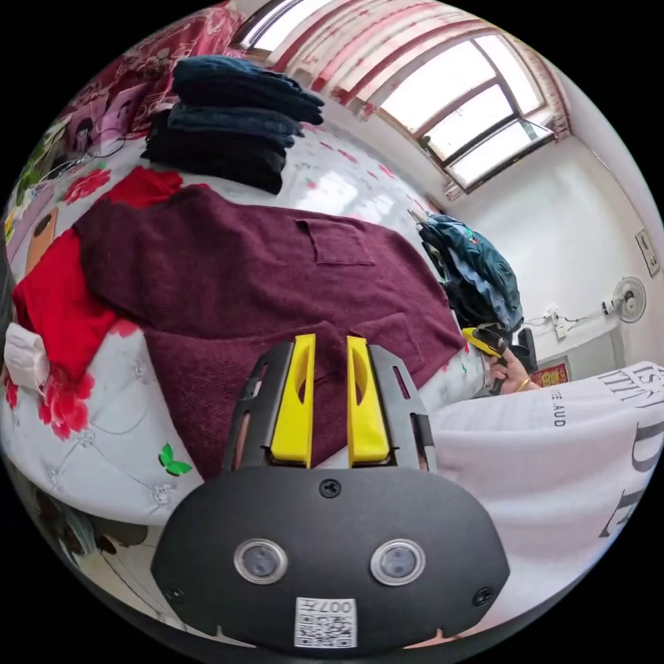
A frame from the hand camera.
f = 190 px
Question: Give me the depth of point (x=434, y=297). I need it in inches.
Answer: 28.4

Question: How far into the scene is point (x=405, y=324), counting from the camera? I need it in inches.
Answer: 20.8

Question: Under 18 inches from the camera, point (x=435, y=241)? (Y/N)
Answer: N

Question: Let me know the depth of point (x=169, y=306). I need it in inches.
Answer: 8.7

